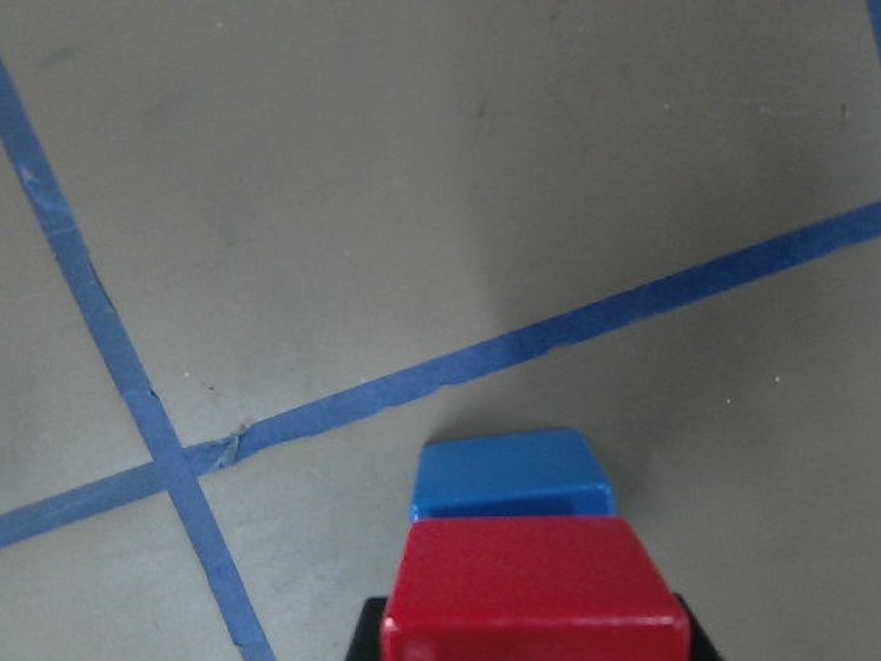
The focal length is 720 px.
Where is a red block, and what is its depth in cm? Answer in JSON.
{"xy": [535, 630], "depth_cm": 11.8}
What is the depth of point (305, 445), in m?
0.221
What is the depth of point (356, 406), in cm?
21.8
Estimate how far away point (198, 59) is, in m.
0.198
